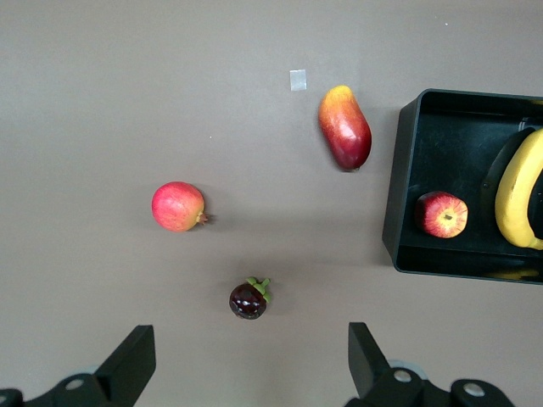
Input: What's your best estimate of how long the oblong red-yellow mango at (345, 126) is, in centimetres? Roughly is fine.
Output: About 11cm.
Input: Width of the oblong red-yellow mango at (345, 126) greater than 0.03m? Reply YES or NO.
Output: YES.
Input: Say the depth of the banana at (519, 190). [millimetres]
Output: About 474mm.
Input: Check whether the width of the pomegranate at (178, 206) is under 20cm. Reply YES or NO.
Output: YES.
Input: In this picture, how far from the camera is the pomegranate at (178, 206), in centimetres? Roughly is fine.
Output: About 48cm.
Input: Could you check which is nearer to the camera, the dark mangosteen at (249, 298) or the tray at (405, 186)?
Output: The tray.
